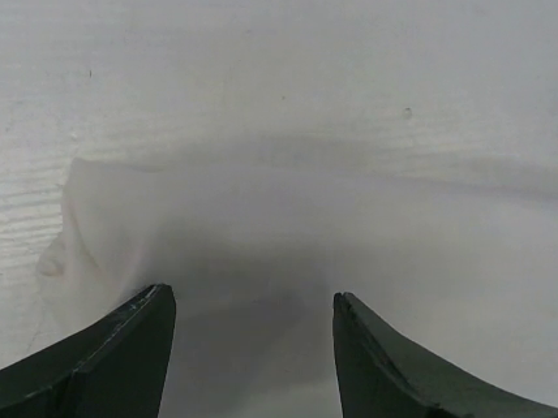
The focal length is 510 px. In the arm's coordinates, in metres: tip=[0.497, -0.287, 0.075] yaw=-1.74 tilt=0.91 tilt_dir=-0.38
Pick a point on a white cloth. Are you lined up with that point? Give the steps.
White cloth: at (556, 298)
Where the gripper would land if lowered vertically: (225, 286)
Gap right in the picture ≈ 0.152 m
Gap up in the picture ≈ -0.009 m
Picture right, in the arm's axes = (cos(yaw), sin(yaw)) = (cos(-1.74), sin(-1.74)) = (-0.168, -0.986)
Picture up, in the arm's axes = (-sin(yaw), cos(yaw)) = (0.986, -0.168)
Move = gap right × picture right + gap up × picture up = 0.152 × (-0.168, -0.986) + (-0.009) × (0.986, -0.168) = (-0.034, -0.148) m
New position = tip + move = (0.497, -0.287) + (-0.034, -0.148) = (0.463, -0.435) m
Distance to move = √((-0.034)² + (-0.148)²) = 0.152 m
Lined up (within 0.02 m)? 0.152 ≥ 0.02, so no
